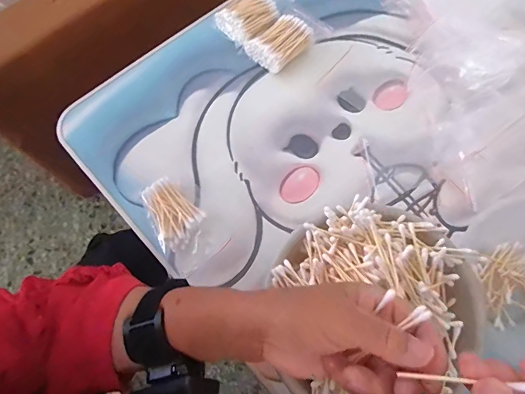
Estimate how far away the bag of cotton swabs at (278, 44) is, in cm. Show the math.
Opposite edges: (255, 62), (303, 20)
True size ≈ 8.3 cm
Size in pixels = √((303 − 255)² + (62 − 20)²) = 64 px
Focal length ≈ 380 px
Depth = focal length × true size ÷ size in pixels = 380 × 8.3 ÷ 64 = 49.3 cm
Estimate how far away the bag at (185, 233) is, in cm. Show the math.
Opposite edges: (152, 182), (207, 260)
True size ≈ 10.4 cm
Size in pixels = √((207 − 152)² + (260 − 182)²) = 95 px
Depth = focal length × true size ÷ size in pixels = 380 × 10.4 ÷ 95 = 41.6 cm
